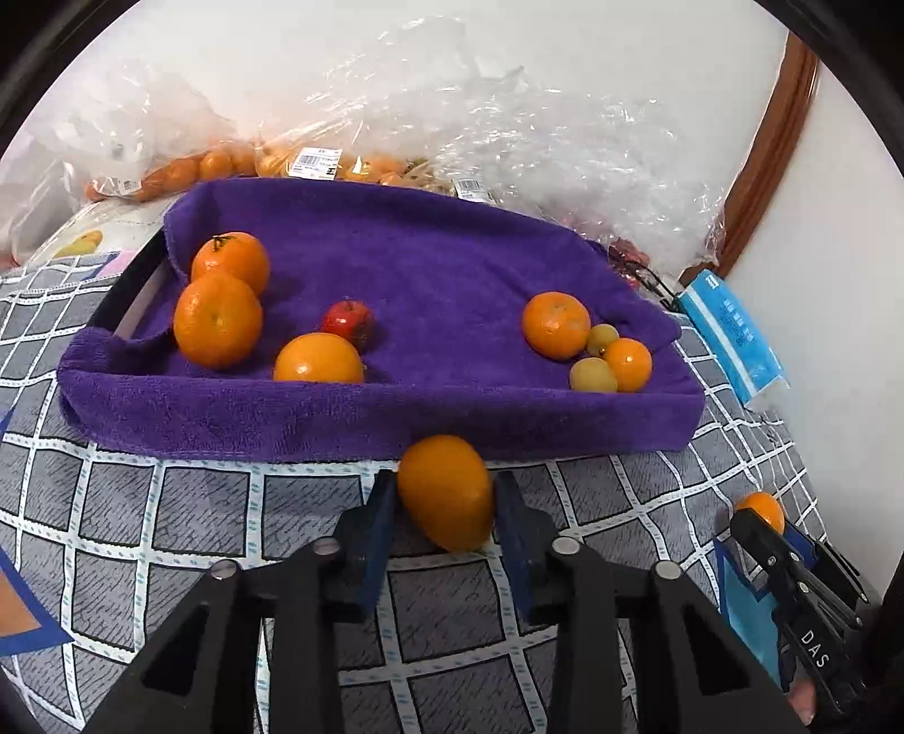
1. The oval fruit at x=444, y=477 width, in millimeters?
Approx. 29 millimeters
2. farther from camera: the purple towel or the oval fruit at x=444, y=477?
The purple towel
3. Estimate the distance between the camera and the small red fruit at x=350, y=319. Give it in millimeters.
Approx. 146 millimeters
